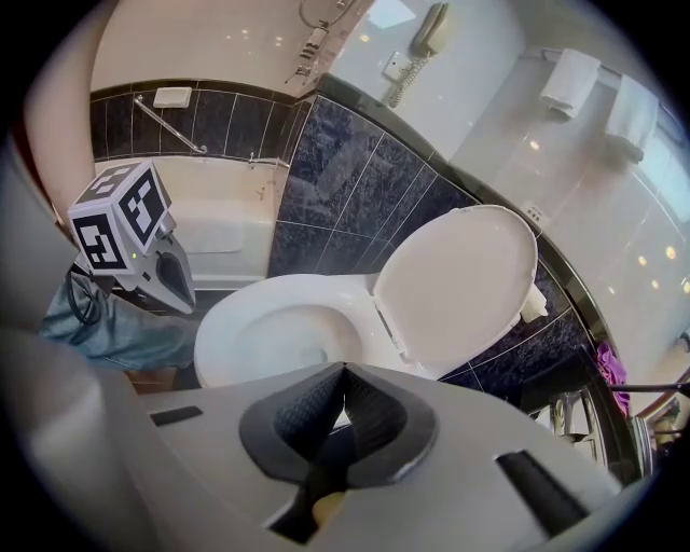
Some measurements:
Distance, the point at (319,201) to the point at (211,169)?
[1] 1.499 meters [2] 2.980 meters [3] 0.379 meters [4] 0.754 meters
4
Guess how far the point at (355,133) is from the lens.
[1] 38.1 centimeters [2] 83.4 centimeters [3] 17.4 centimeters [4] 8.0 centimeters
1
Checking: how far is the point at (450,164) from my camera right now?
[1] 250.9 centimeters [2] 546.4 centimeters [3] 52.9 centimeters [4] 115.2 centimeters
3
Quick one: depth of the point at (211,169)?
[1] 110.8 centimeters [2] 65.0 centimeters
2
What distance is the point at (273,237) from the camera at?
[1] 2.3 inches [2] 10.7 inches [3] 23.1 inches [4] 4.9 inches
3
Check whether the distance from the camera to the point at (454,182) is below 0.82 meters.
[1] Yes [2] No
1
